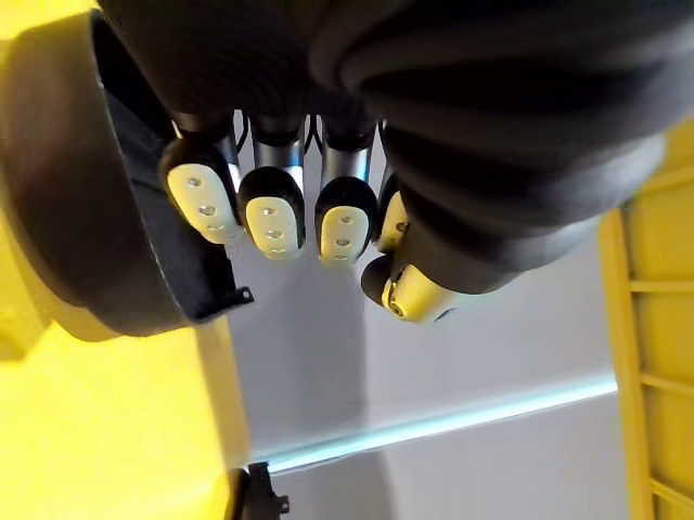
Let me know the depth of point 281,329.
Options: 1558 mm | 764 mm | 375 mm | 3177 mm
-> 764 mm
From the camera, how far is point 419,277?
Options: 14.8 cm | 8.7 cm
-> 8.7 cm
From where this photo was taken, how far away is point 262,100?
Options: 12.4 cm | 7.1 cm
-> 7.1 cm
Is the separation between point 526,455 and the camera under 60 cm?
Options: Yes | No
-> No
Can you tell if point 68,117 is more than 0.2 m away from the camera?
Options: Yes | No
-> No
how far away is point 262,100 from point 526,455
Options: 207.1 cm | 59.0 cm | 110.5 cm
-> 110.5 cm
